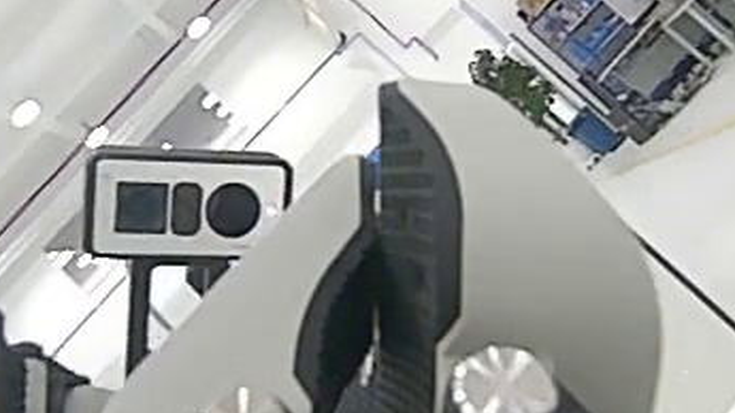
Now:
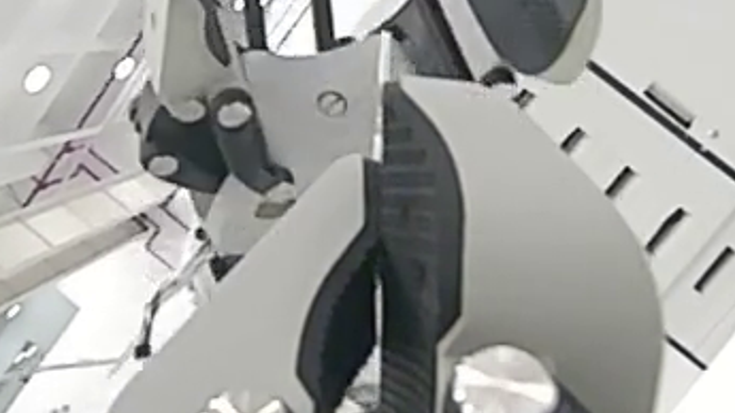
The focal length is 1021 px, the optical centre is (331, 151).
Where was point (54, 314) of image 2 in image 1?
out of view
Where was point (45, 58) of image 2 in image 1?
out of view
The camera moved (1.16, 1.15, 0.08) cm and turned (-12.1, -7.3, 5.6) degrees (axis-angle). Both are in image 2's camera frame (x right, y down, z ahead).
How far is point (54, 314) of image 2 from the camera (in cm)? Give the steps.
In image 1: out of view, so can't triangulate
Estimated depth ≈ 684.3 cm
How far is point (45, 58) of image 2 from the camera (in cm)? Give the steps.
In image 1: out of view, so can't triangulate
Estimated depth ≈ 620.4 cm
